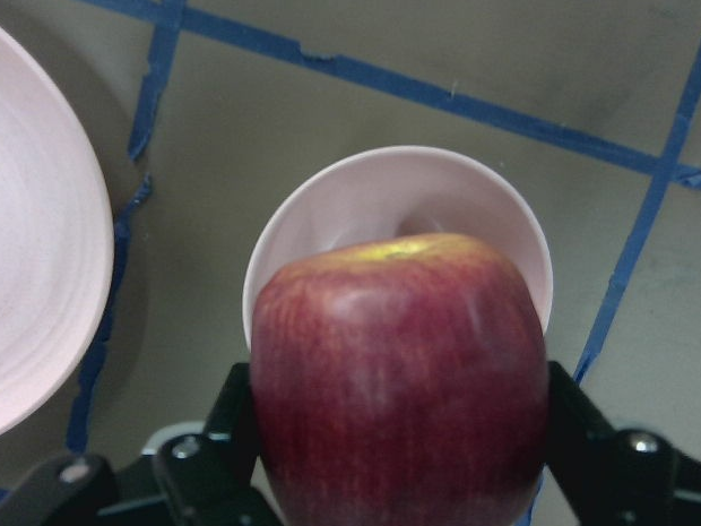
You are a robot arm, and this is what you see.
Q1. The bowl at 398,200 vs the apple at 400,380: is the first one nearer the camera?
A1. no

